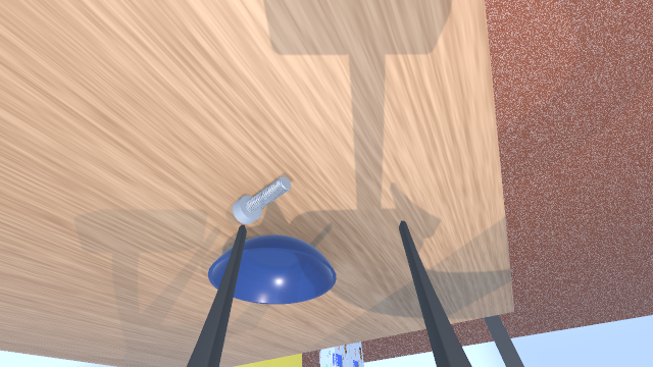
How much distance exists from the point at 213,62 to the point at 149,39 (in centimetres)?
2.7

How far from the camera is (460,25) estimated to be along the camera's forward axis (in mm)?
109

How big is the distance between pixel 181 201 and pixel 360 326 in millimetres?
360

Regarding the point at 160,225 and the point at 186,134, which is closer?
the point at 186,134

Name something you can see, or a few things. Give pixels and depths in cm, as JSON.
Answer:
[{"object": "bowl", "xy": [278, 271], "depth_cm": 25.0}, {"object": "bolt", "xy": [251, 207], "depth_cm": 16.8}]

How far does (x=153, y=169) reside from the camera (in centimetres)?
15.8

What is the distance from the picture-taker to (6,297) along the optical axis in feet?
0.905

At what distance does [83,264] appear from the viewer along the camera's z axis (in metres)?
0.235

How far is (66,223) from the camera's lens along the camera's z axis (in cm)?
19.2

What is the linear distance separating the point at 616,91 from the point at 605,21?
304 mm

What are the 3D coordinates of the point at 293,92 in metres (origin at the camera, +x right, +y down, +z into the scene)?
(-0.017, -0.047, 0.127)

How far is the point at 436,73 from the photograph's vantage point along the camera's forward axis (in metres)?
0.124

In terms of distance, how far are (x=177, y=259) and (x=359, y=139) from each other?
21.0cm

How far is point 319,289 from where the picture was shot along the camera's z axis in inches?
9.29

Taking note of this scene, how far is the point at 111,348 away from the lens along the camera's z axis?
1.417 ft

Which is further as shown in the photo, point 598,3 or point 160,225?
point 598,3

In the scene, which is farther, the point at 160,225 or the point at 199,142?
the point at 160,225

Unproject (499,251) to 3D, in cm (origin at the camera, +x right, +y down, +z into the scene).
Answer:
(17.7, 7.0, 25.2)
